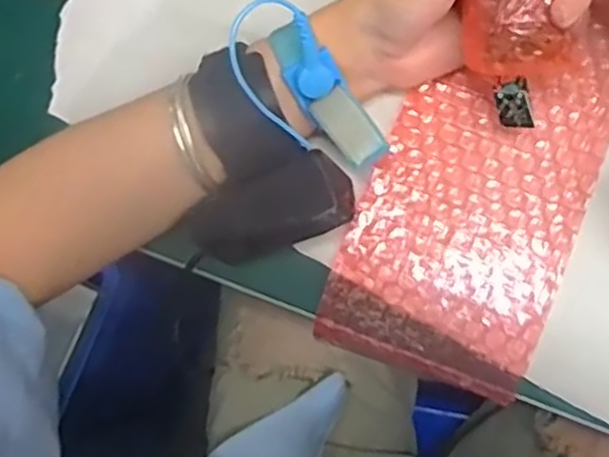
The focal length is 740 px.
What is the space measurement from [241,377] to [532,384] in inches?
12.36

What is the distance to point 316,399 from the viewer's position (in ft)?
1.90

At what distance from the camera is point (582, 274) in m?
0.32

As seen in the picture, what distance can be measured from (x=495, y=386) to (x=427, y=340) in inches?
1.46

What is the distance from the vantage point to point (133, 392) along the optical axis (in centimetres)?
105.5

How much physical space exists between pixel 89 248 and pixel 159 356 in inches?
29.07

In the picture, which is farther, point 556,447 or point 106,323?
point 106,323

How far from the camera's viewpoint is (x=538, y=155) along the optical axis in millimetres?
334

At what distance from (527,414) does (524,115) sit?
13.00 inches

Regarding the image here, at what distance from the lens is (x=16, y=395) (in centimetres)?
33.2

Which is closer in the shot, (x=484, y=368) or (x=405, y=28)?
(x=405, y=28)

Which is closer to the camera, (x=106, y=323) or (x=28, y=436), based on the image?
(x=28, y=436)

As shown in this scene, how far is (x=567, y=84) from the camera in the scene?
1.096ft

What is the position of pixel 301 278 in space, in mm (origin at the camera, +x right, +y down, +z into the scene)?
(0, 24, 368)

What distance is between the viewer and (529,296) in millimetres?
324

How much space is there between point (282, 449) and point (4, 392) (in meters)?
0.29

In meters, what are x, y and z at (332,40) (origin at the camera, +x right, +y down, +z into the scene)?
(0.013, -0.085, 0.327)

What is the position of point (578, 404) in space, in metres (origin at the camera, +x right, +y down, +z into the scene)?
(0.123, 0.079, 0.323)

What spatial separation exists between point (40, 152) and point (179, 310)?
74.2 cm

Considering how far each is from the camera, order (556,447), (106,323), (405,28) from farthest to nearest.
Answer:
1. (106,323)
2. (556,447)
3. (405,28)

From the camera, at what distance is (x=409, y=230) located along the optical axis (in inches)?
13.47

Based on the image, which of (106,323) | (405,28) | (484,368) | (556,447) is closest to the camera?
(405,28)

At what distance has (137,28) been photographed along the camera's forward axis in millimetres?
399
